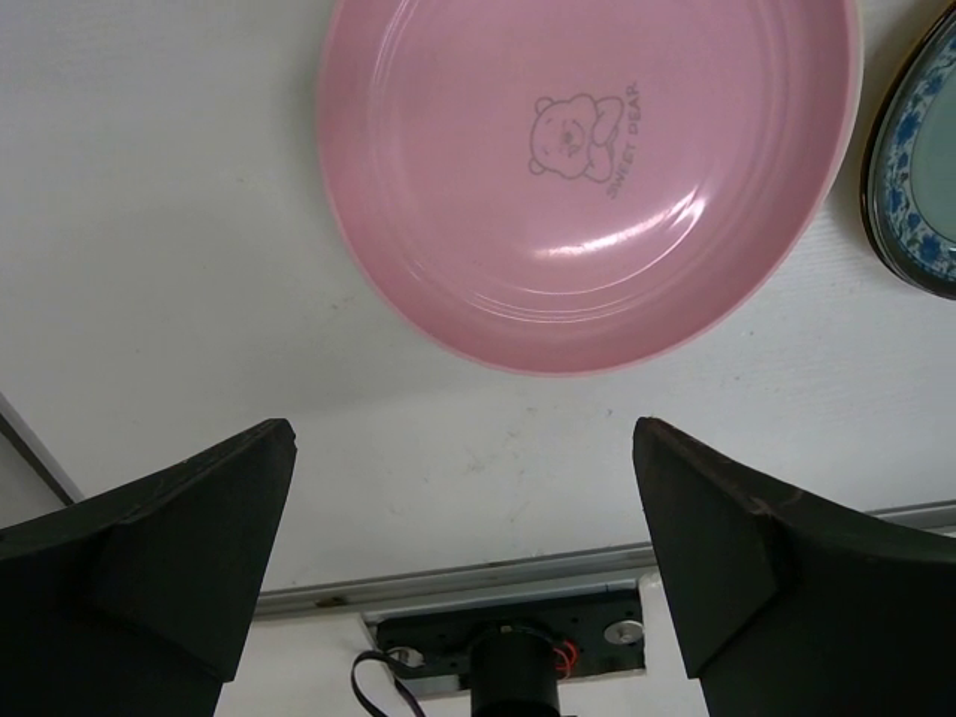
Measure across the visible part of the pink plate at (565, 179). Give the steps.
Physical span ~ 19.8 cm
Edges: (327, 187), (828, 187)
Span in the image = 828 - 327 = 501 px
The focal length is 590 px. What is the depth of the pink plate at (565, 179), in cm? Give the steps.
Distance from the camera = focal length * physical span / span in the image = 590 * 19.8 / 501 = 23.3 cm
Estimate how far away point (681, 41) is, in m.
0.217
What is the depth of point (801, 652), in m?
0.071
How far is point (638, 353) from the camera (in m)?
0.270
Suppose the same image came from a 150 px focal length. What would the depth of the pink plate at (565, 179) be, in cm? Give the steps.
Distance from the camera = focal length * physical span / span in the image = 150 * 19.8 / 501 = 5.9 cm
